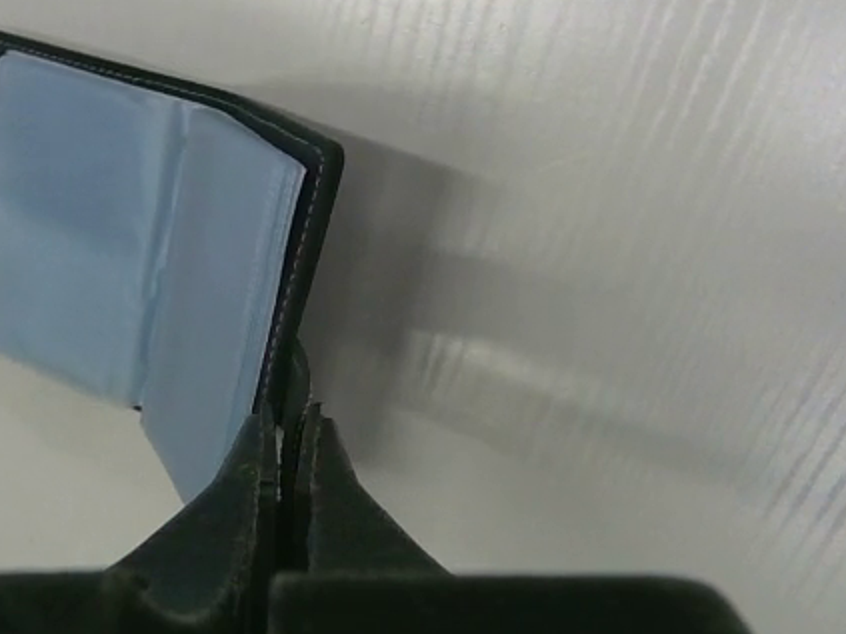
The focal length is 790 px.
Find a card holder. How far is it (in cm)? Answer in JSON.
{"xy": [153, 207], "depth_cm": 21.8}
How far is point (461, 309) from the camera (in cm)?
20.1
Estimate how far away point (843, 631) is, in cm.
18.0
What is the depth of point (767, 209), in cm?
16.7
